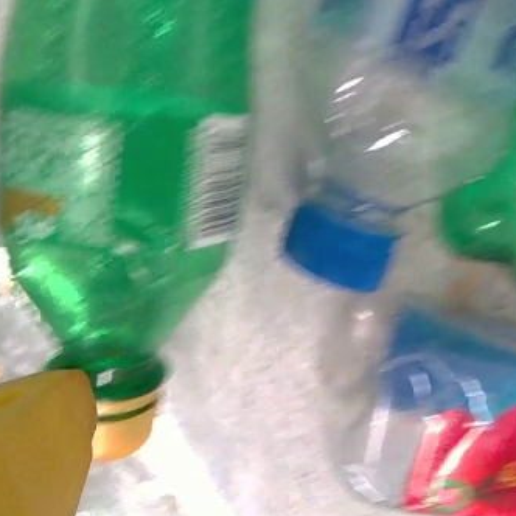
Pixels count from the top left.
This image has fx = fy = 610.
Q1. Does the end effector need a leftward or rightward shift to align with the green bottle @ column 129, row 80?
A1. left

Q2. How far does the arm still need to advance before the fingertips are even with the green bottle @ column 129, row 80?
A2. 2.2 inches

